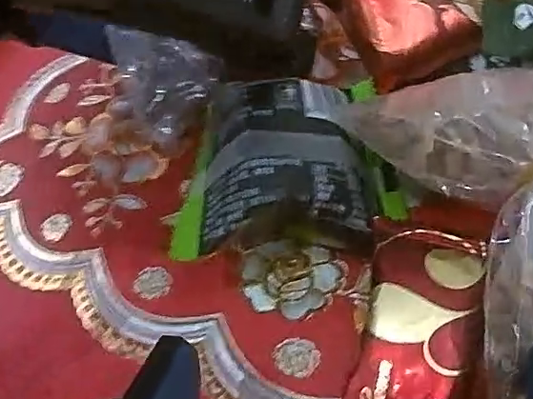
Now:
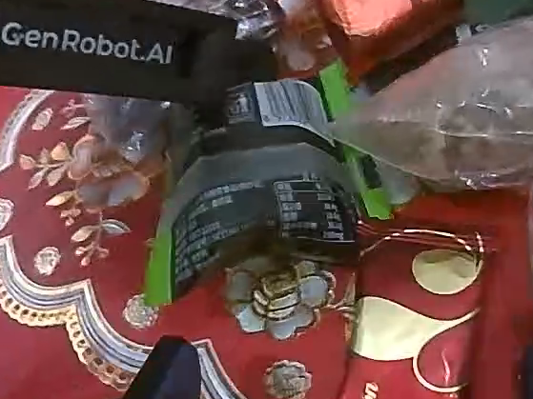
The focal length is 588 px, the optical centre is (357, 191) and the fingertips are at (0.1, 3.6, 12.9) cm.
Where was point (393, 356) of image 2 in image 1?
[405, 338]
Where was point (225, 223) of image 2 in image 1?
[264, 190]
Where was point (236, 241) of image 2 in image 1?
[269, 211]
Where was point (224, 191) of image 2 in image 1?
[267, 163]
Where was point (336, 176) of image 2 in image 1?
[361, 173]
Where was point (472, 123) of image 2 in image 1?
[460, 136]
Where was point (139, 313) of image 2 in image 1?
[150, 285]
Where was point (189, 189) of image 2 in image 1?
[230, 158]
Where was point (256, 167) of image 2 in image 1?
[298, 148]
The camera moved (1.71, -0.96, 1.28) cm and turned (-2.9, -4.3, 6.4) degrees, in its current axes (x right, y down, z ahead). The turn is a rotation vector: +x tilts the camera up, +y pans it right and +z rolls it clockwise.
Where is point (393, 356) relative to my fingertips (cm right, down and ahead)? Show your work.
In image 1: (405, 338)
Lens distortion: small
Corrected for the turn = (405, 338) rotated by (2.9, 4.3, -6.4) degrees = (463, 299)
Disparity in x = 463 − 393 = 70 px
Pixels from centre = 463 − 357 = 106 px
Depth = (focal length × move right − pixels from centre × move ahead) ÷ disparity = (588 × 1.71 − 106 × 1.28) ÷ 70 = (1005.48 − 135.68) ÷ 70 = 869.8 ÷ 70 = 12.4 cm
Right of the camera = (x − centre x) × depth ÷ focal length = (393 − 357) × 12.4 ÷ 588 = 0.8 cm
Down from the camera = (y − centre y) × depth ÷ focal length = (356 − 191) × 12.4 ÷ 588 = 3.5 cm
Offset = (right, down, depth) − fingertips = (0.8, 3.5, 12.4) − (0.1, 3.6, 12.9) = (0.7, -0.1, -0.5) cm
Between the fingers? yes
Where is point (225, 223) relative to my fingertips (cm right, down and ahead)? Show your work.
In image 1: (264, 190)
Lens distortion: small
Corrected for the turn = (264, 190) rotated by (2.9, 4.3, -6.4) degrees = (307, 168)
Disparity in x = 307 − 225 = 82 px
Pixels from centre = 307 − 357 = -50 px
Depth = (focal length × move right − pixels from centre × move ahead) ÷ disparity = (588 × 1.71 − (-50) × 1.28) ÷ 82 = (1005.48 − (-64)) ÷ 82 = 1069.48 ÷ 82 = 13.0 cm
Right of the camera = (x − centre x) × depth ÷ focal length = (225 − 357) × 13.0 ÷ 588 = -2.9 cm
Down from the camera = (y − centre y) × depth ÷ focal length = (223 − 191) × 13.0 ÷ 588 = 0.7 cm
Offset = (right, down, depth) − fingertips = (-2.9, 0.7, 13.0) − (0.1, 3.6, 12.9) = (-3.0, -2.9, 0.1) cm
Between the fingers? no
